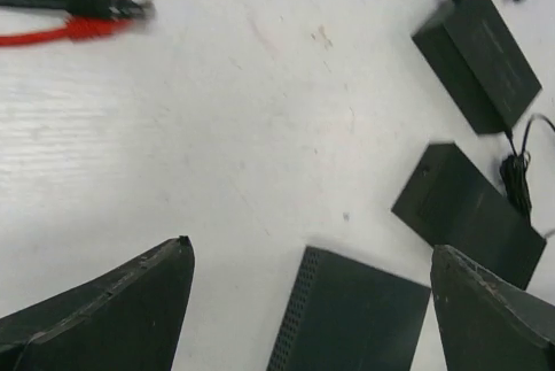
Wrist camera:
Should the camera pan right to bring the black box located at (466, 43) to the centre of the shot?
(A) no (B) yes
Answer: (B) yes
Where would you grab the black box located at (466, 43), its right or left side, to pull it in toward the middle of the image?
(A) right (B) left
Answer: (B) left
